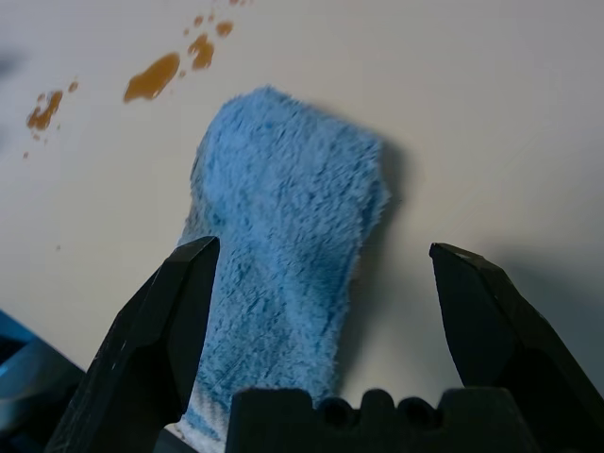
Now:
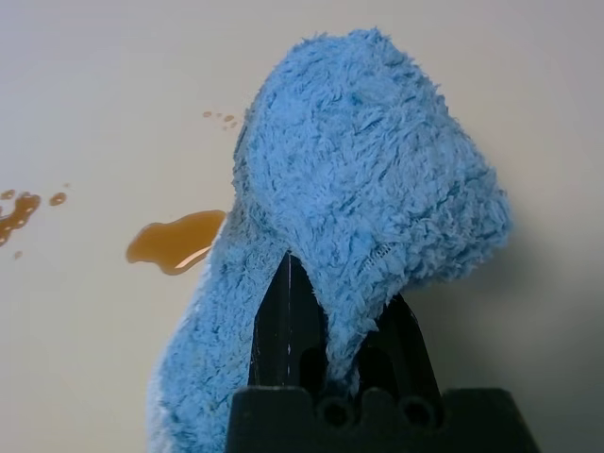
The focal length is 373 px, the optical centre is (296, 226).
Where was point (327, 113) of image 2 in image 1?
moved
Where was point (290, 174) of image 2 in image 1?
moved
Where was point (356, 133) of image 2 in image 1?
moved
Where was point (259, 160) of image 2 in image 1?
moved
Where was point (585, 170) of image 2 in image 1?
out of view
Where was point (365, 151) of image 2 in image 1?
moved
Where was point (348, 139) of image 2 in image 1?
moved
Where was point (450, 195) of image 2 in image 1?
moved
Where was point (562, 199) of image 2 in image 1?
out of view
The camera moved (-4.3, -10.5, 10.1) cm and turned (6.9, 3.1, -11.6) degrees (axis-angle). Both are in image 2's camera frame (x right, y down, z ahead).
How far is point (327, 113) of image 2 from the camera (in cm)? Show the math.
In image 1: it moved, so can't triangulate
Depth ≈ 8.7 cm
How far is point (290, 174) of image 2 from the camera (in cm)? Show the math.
In image 1: it moved, so can't triangulate
Depth ≈ 8.9 cm
